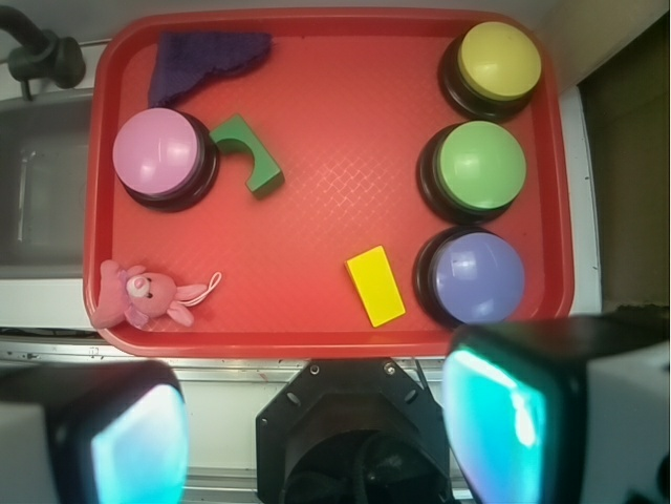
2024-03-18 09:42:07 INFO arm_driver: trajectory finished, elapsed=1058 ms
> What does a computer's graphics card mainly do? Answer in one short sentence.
It produces the images shown on the screen.
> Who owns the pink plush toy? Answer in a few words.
Can't tell from the photo.
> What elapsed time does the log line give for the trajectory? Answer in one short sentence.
The elapsed time was 1058 ms.
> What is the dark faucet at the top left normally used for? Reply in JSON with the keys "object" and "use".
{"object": "faucet", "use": "running water into the sink"}
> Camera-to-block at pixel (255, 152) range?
27.0 cm
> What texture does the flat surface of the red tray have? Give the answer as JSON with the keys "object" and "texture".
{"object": "red tray", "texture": "fine crisscross pattern"}
